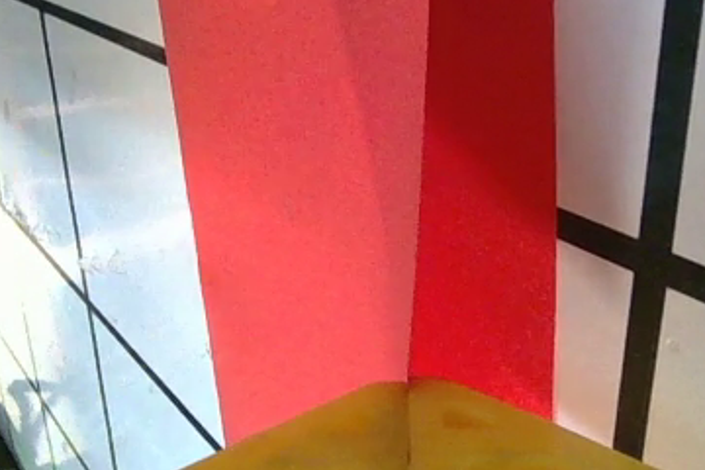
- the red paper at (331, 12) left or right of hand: Left.
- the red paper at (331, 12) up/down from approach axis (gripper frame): 4 centimeters up.
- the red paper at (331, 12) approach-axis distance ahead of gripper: 4 centimeters.
